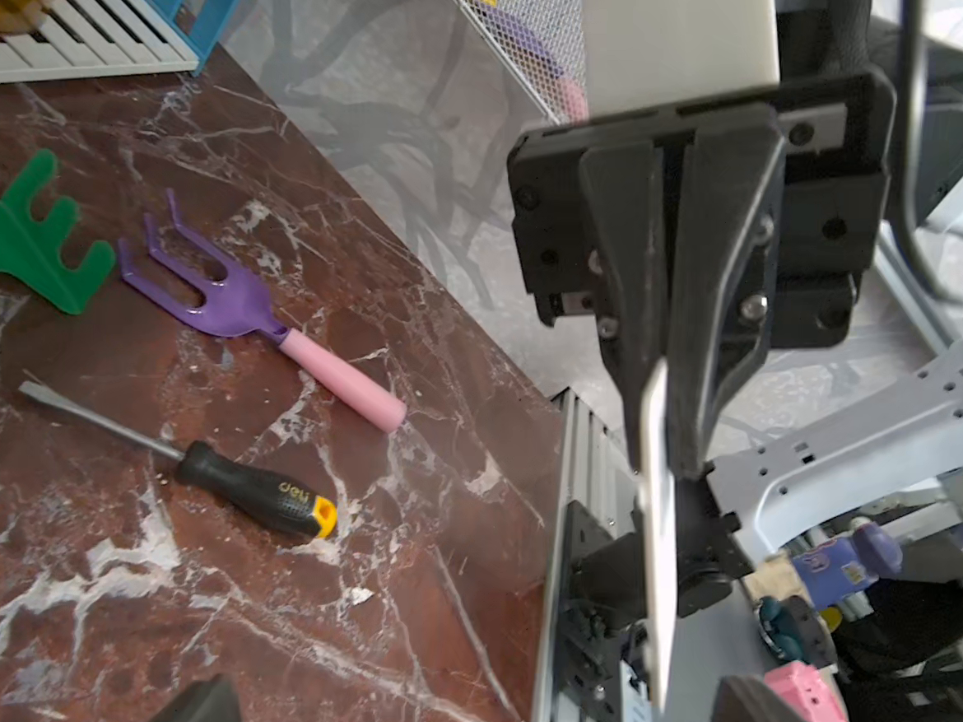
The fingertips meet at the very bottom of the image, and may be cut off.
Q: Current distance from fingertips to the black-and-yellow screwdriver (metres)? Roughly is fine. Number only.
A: 0.23
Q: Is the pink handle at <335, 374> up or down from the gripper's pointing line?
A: down
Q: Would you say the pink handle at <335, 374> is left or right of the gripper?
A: left
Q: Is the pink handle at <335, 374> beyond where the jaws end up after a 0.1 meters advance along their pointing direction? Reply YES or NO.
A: YES
